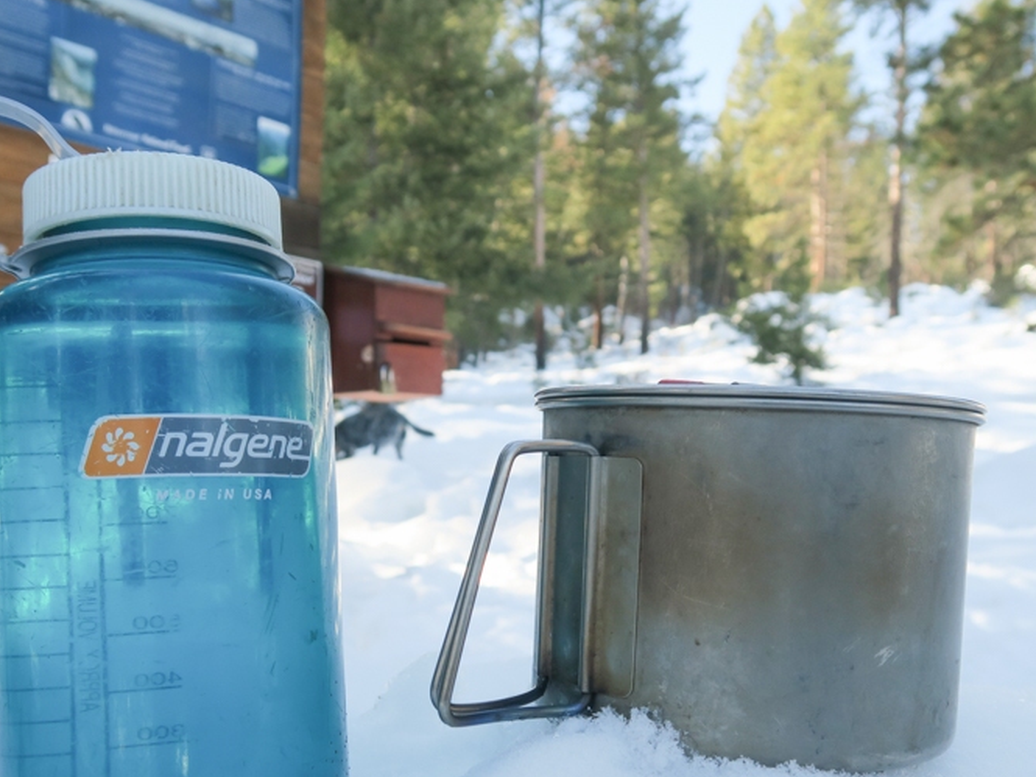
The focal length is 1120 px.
[INFO] d(the blue nalgene water bottle at x=148, y=547, the point at x=131, y=717) (centimetres): 4.2
[INFO] the cup rim at x=764, y=400 observed depth (centimetres): 30.7
[INFO] camera-to-point at x=212, y=215 distance (centimetres): 28.7
[INFO] the titanium cup at x=747, y=567 distance from lens (centimetres): 31.0
